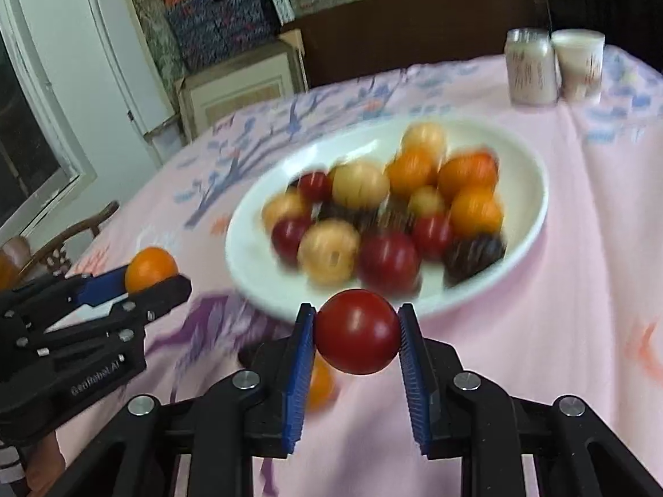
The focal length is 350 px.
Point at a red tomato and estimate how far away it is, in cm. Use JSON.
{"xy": [356, 329], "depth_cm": 10.7}
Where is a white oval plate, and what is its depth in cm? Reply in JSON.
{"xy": [284, 283], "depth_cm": 25.4}
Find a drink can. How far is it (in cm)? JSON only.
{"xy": [528, 47], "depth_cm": 34.0}
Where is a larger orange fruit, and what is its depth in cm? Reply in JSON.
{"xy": [153, 264], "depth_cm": 17.8}
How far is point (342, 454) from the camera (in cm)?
15.5
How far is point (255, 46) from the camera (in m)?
1.187
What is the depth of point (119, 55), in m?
1.103
